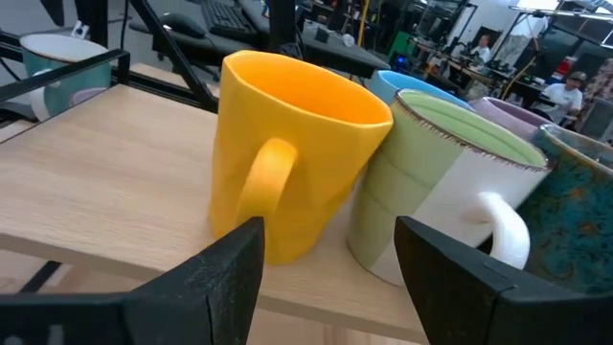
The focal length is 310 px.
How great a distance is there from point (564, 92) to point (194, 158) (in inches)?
166.72

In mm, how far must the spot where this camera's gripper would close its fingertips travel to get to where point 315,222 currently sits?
54

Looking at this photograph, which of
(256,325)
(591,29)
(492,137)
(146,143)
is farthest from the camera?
(591,29)

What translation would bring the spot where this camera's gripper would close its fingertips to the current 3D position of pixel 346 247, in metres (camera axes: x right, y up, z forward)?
(0.019, -0.032, 0.104)

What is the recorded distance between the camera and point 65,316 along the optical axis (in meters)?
0.034

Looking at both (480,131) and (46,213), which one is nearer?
(46,213)

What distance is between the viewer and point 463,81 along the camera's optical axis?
4.225 metres

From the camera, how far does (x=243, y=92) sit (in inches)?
4.97

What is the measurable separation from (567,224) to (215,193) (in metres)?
0.181

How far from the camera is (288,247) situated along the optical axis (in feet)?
0.556

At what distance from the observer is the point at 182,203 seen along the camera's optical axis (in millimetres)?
197

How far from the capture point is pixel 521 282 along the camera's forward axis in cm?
6.1

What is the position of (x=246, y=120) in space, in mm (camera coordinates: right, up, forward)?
(-24, 22, 130)

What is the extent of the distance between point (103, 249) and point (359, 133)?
0.137 meters

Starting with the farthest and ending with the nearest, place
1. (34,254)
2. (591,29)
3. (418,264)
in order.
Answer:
(591,29)
(34,254)
(418,264)

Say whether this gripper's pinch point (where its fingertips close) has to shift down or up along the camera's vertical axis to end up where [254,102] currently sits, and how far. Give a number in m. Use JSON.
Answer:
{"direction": "up", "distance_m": 0.047}

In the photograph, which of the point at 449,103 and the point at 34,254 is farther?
the point at 449,103

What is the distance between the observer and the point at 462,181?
14.0 centimetres

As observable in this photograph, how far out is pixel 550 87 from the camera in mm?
3365

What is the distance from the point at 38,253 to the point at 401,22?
5.387m

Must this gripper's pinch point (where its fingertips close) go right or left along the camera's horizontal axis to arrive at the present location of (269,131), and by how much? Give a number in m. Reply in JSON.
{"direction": "left", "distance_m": 0.025}

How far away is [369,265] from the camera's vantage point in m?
0.195

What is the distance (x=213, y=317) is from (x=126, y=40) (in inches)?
32.19

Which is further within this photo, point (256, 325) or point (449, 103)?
point (256, 325)

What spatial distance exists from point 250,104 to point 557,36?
465.2 cm

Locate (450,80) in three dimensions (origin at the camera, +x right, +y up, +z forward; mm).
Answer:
(2103, 1342, 4403)

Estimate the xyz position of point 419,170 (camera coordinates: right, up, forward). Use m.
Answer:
(0.056, 0.002, 0.149)
